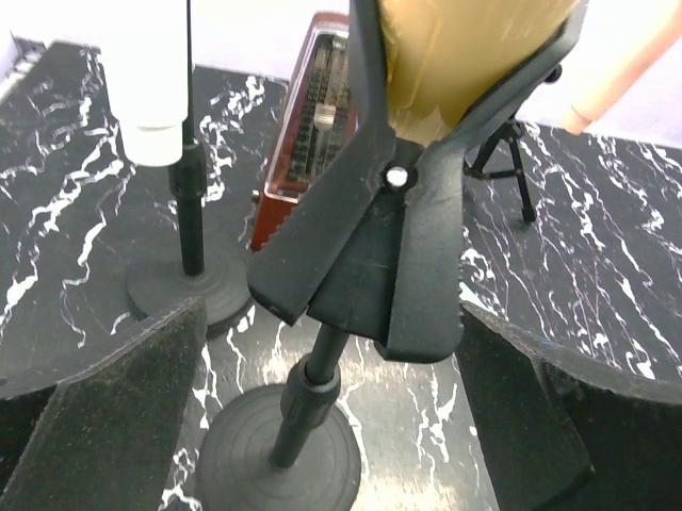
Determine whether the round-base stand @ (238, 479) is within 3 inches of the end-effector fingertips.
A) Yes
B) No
B) No
